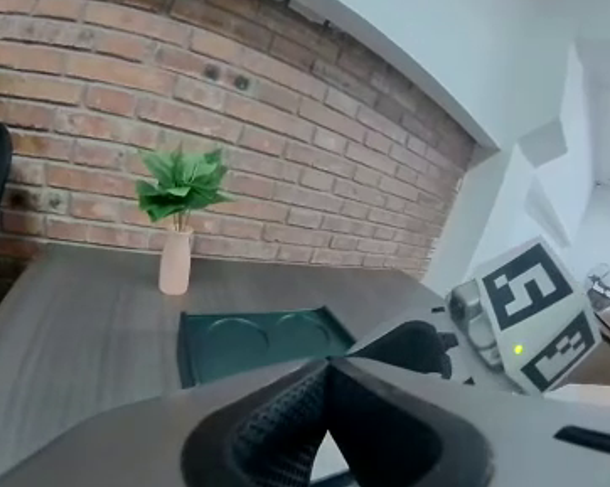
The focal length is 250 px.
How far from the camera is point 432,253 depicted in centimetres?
119.5

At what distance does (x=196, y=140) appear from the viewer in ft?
1.779

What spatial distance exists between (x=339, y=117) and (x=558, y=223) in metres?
3.553

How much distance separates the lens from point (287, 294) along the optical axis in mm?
625

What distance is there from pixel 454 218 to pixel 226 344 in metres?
1.177

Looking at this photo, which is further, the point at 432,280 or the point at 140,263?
the point at 432,280

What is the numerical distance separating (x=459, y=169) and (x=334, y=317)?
103.3 centimetres

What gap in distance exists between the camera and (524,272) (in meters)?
0.138

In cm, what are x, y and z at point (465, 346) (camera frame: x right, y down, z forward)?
(11.9, 7.9, 16.4)

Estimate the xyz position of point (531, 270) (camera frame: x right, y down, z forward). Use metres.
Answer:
(0.151, 0.020, 0.134)

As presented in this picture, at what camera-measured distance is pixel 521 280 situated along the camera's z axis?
137 mm

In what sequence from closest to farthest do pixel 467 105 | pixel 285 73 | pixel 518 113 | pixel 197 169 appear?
pixel 197 169, pixel 285 73, pixel 467 105, pixel 518 113

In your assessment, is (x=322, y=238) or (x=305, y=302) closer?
(x=305, y=302)

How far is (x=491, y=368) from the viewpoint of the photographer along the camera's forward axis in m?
0.138

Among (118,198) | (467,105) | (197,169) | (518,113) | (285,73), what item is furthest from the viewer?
(518,113)

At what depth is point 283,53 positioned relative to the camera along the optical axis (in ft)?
1.756

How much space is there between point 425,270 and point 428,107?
2.614ft

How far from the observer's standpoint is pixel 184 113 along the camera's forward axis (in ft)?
1.656

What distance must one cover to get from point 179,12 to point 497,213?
4.512 feet

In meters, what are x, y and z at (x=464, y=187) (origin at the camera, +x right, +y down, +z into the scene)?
(0.768, -0.264, 1.074)

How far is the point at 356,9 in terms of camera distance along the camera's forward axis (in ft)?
1.410

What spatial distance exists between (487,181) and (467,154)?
0.539 ft

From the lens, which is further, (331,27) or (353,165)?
(353,165)
